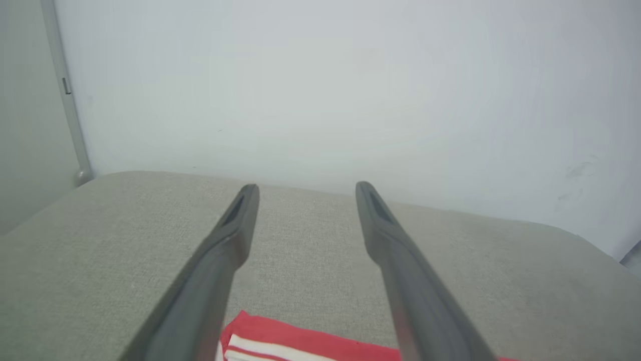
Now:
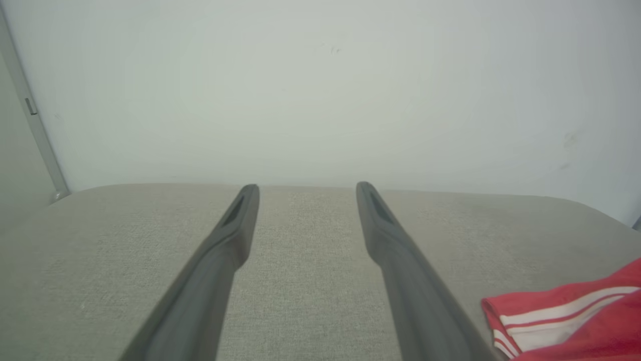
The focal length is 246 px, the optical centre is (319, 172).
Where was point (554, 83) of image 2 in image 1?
[563, 119]
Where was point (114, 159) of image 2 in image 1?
[140, 145]
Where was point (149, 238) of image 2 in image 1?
[186, 228]
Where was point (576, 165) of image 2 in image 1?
[575, 197]
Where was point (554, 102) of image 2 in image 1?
[561, 136]
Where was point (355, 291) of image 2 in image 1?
[372, 295]
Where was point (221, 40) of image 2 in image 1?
[257, 46]
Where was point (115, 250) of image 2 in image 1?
[157, 237]
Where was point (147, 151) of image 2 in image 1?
[173, 141]
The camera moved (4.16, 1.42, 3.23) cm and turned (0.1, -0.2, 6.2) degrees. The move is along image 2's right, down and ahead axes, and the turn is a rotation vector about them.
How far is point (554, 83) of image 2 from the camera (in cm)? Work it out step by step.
Same point in image 1: (563, 119)
Lens distortion: too large to triangulate
Estimated depth ≈ 59.7 cm
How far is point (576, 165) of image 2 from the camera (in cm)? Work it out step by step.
Same point in image 1: (575, 197)
Lens distortion: too large to triangulate
Estimated depth ≈ 71.2 cm
